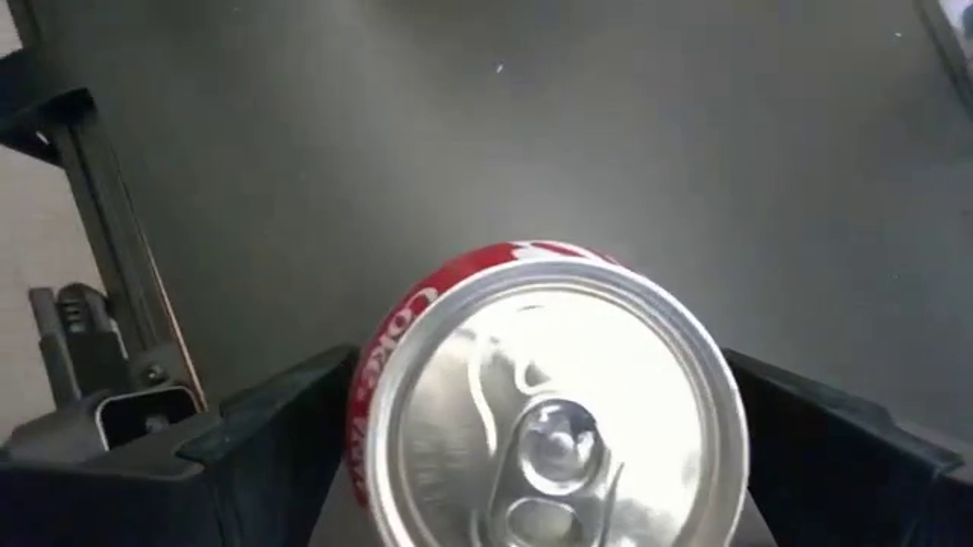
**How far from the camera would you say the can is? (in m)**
about 0.068 metres

